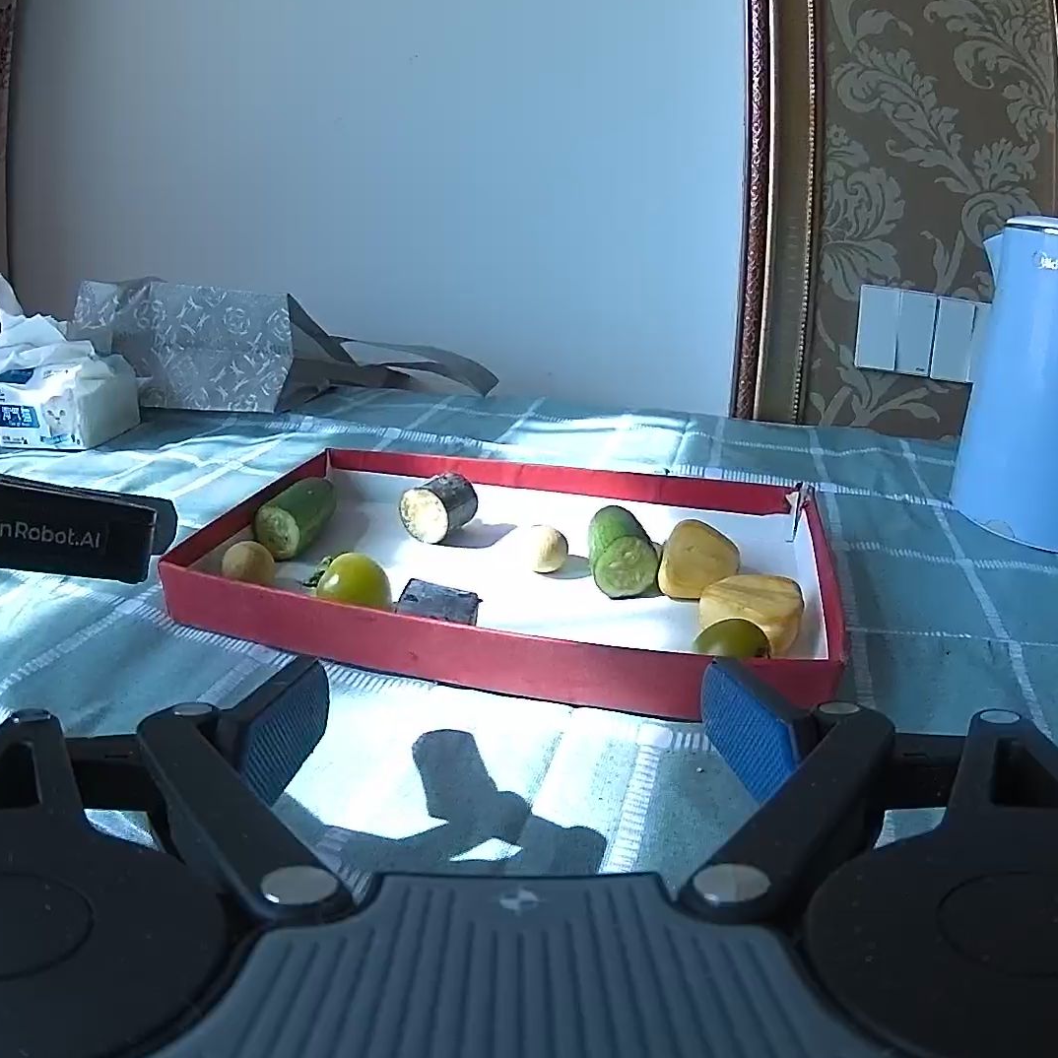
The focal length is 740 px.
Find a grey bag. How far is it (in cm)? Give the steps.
Pixel: (197, 345)
Edge pixels: (277, 411), (291, 296)
Apparent size = sqrt((291 - 277)^2 + (411 - 296)^2) = 116 px
Physical size: about 10.8 cm
Distance = focal length * physical size / apparent size = 740 * 10.8 / 116 = 68.9 cm
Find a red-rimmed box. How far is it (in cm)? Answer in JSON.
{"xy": [651, 683], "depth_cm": 27.4}
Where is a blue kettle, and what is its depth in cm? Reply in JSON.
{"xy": [1051, 456], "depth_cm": 41.7}
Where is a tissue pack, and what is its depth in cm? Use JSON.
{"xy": [49, 408], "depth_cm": 58.0}
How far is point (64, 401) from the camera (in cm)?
57.7
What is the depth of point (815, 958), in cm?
4.5
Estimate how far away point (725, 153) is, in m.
0.729
